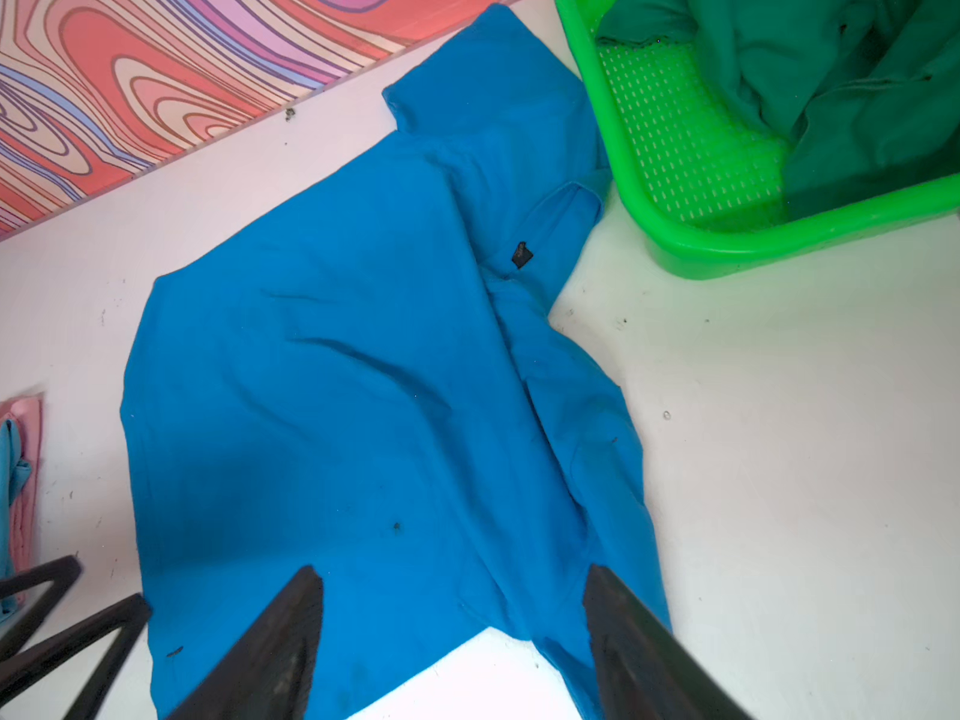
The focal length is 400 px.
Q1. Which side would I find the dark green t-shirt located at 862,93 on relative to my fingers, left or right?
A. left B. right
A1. B. right

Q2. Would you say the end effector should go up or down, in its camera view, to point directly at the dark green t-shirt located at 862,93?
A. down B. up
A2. B. up

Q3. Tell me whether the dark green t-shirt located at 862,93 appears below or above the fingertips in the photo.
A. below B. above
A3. B. above

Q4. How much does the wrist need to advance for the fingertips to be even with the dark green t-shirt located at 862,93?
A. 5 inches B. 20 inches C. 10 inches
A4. C. 10 inches

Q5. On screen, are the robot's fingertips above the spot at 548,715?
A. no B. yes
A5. B. yes

